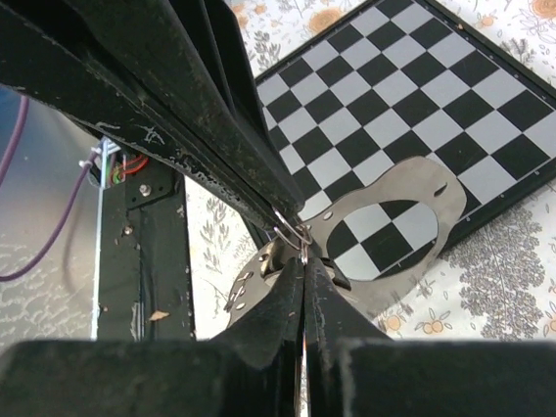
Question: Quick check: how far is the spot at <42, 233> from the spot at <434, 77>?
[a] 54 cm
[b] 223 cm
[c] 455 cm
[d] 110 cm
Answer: [a] 54 cm

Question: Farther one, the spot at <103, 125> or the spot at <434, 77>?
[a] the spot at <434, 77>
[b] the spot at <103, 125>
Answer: [a] the spot at <434, 77>

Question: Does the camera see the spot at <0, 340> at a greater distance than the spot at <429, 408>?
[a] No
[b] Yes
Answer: [b] Yes

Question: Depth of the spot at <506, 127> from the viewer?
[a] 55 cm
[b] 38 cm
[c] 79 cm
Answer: [b] 38 cm

